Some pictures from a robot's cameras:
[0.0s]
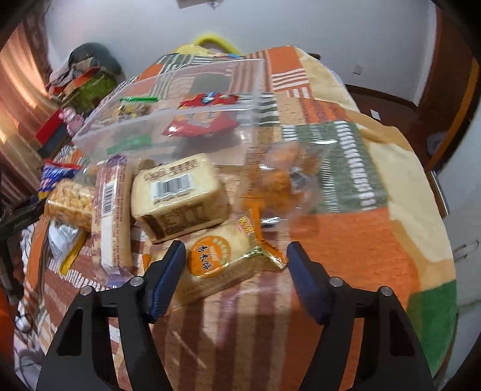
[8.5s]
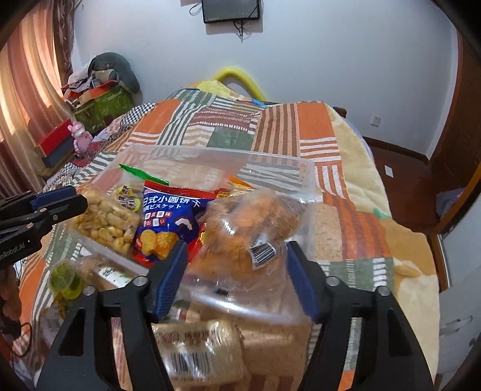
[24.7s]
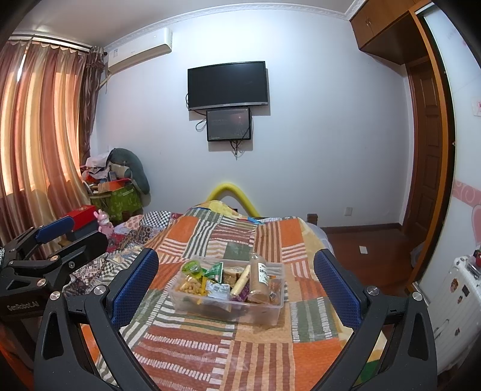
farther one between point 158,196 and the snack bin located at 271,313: point 158,196
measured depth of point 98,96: 1632 millimeters
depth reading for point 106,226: 1040 millimeters
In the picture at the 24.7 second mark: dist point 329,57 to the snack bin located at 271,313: 2052 millimeters
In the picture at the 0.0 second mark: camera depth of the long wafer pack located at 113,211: 136 millimeters
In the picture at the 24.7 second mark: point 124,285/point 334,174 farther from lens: point 334,174
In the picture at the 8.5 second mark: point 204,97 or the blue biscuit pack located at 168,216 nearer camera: the blue biscuit pack located at 168,216
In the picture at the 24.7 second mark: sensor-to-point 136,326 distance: 321 millimeters
